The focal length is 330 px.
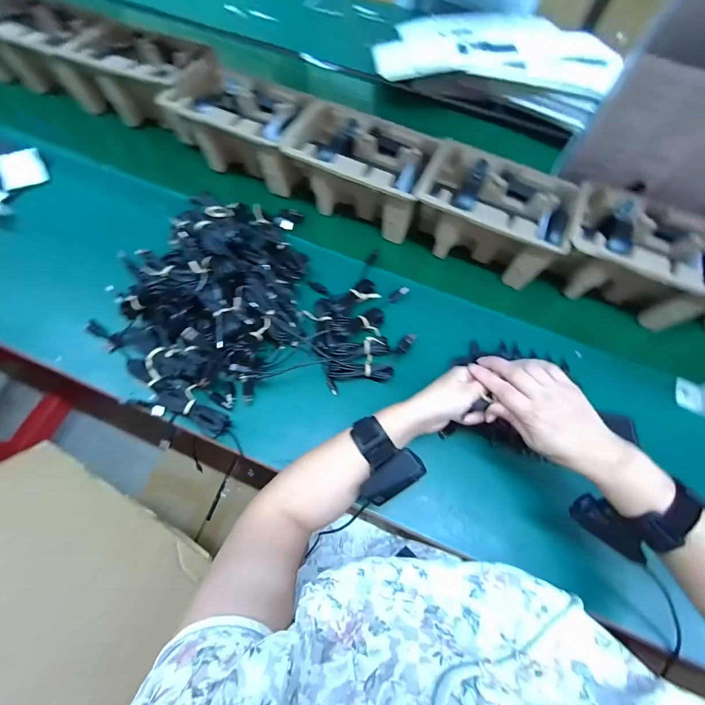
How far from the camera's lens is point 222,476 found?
2.878ft

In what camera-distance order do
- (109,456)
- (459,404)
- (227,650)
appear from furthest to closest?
(109,456), (459,404), (227,650)

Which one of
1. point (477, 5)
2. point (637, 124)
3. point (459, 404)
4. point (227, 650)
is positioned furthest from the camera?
point (477, 5)

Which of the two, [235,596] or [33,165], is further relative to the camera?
[33,165]

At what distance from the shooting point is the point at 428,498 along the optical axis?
400 millimetres

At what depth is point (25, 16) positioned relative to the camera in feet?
2.09

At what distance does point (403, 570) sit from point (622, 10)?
2141 mm

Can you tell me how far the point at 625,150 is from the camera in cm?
49.8

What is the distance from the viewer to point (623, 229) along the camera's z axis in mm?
466

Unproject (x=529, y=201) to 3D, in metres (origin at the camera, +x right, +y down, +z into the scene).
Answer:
(0.274, -0.232, 0.507)

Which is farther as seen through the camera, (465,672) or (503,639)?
(503,639)

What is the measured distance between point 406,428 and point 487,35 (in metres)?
0.94

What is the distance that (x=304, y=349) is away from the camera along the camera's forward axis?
46.2 centimetres

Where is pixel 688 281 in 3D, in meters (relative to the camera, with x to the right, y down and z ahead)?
(0.444, -0.093, 0.424)

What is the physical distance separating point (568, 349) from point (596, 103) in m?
0.45

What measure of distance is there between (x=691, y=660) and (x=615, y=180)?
66.2 cm

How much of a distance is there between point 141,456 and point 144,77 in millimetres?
1037

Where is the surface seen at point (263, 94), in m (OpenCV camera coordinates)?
(-0.155, -0.450, 0.594)

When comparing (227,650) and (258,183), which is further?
(258,183)

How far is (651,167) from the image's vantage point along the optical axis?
0.53 metres

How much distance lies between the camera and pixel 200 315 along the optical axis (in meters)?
0.46

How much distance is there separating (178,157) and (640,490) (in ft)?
3.19

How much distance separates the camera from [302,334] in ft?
1.57
